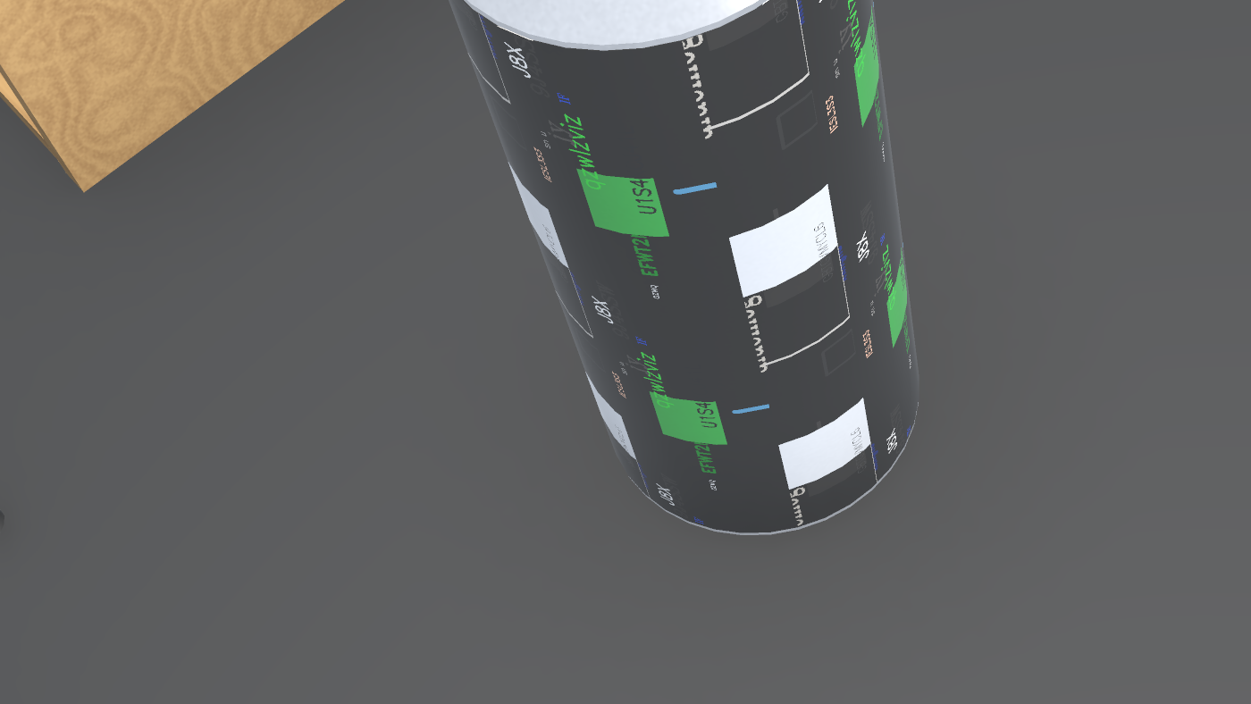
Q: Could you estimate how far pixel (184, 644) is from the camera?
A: Roughly 14.7 inches.
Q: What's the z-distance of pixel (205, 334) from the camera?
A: I'd say 16.0 inches.
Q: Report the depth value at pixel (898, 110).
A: Close to 16.0 inches.
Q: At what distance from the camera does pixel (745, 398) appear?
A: 12.8 inches from the camera.
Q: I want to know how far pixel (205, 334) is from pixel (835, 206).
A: Best guess: 6.0 inches.
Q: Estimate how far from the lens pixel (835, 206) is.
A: I'd estimate 11.7 inches.
